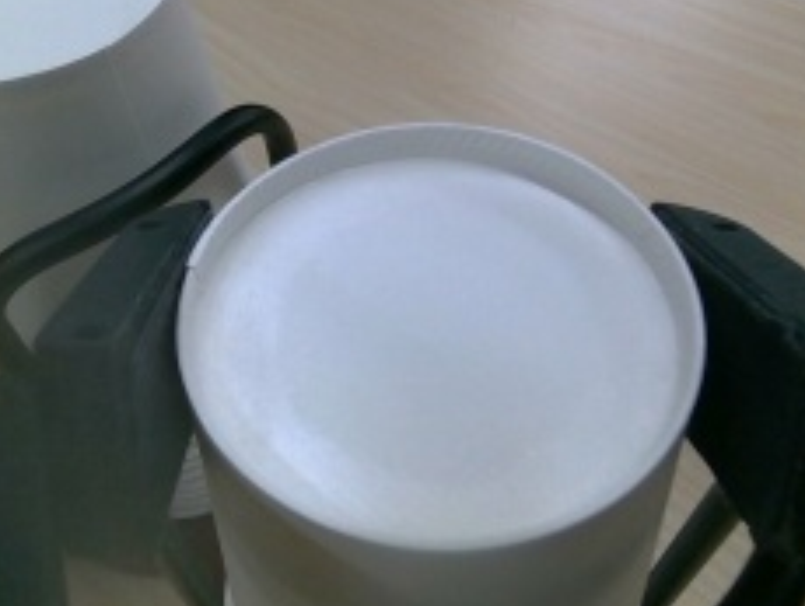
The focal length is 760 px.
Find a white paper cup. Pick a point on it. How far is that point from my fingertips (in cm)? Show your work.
Where the fingertips would meet: at (422, 253), depth ≈ 11.2 cm
White paper cup: at (442, 324), depth ≈ 7.8 cm
Ahead = object depth − fingertip depth = 7.8 − 11.2 = -3.4 cm
Right of the fingertips ≈ -0.1 cm
Down from the fingertips ≈ 0.5 cm
Straight-line distance = √(ahead² + right² + down²) = √((-3.4)² + (-0.1)² + 0.5²) = 3.4 cm
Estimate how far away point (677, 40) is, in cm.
37.1
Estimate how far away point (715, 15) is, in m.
0.384
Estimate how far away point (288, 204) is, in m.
0.091
